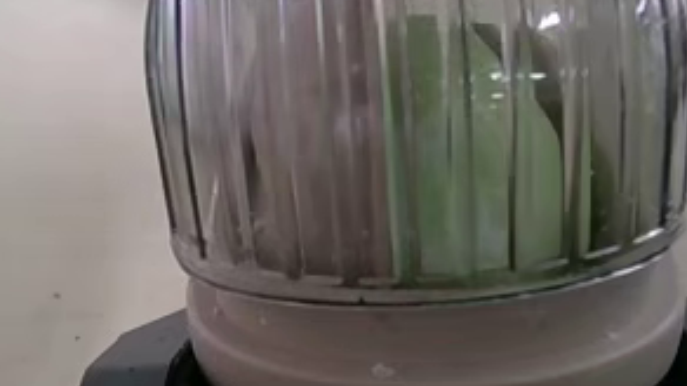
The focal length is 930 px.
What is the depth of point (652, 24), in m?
0.066
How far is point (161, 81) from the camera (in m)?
0.071
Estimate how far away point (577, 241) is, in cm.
6.5
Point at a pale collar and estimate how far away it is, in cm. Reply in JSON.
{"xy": [424, 349], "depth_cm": 6.5}
